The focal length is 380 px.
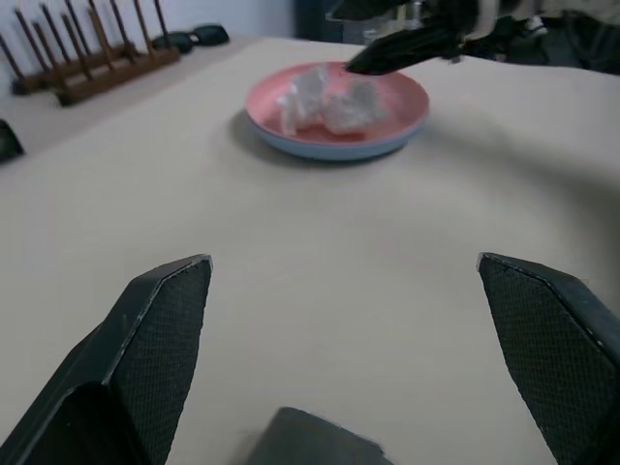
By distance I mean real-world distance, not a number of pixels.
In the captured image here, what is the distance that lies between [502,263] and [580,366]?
0.031 meters

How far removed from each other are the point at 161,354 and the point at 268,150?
0.323 meters

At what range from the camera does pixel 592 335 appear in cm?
6.1

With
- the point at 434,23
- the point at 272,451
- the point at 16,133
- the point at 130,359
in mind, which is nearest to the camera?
the point at 130,359

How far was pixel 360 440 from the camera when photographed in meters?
0.167

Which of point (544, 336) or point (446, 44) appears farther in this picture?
point (446, 44)

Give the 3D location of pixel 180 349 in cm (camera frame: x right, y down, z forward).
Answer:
(-2.7, 2.4, 7.9)

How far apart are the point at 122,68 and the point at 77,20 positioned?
4.97 inches

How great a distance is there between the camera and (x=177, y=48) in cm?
62.1

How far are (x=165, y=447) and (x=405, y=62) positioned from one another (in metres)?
0.336

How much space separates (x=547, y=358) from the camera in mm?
72

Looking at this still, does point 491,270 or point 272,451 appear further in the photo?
point 272,451

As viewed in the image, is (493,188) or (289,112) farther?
(289,112)

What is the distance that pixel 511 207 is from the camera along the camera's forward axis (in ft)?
0.987

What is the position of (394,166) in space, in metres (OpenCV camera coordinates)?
(0.077, -0.063, 0.349)

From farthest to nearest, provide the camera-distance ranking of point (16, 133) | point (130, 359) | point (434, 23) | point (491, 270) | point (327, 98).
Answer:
point (16, 133) → point (327, 98) → point (434, 23) → point (491, 270) → point (130, 359)

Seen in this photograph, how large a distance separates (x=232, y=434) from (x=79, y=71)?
60.7 cm

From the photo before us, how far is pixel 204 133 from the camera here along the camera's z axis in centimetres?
41.0

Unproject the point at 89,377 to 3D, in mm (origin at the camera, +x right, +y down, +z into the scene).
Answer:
(-33, 21, 56)

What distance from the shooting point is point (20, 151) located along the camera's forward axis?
1.297 feet

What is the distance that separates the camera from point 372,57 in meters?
0.330

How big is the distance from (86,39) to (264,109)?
39.6 centimetres

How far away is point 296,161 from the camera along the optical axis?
358 millimetres
